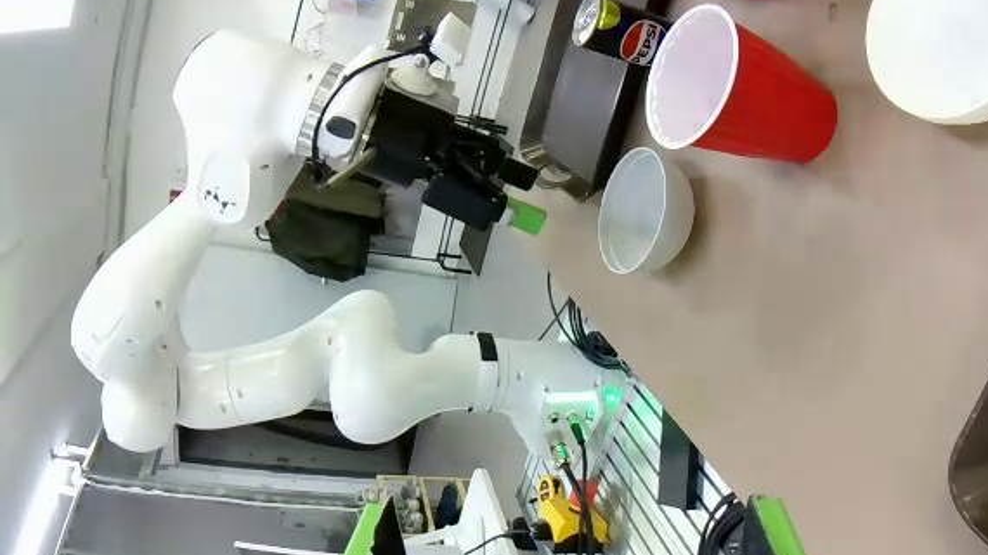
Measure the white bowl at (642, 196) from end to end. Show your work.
Real size: about 11.0 cm
Edges: (646, 148), (646, 271)
Size in pixels = 271 - 148 = 123 px
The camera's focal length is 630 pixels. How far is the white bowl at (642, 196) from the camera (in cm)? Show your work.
Distance = focal length * real size / size in pixels = 630 * 11.0 / 123 = 56.3 cm
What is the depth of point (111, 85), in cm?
289.2
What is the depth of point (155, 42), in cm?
305.2
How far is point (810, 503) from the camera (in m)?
0.380
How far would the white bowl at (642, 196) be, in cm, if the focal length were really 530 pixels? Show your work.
Distance = focal length * real size / size in pixels = 530 * 11.0 / 123 = 47.4 cm
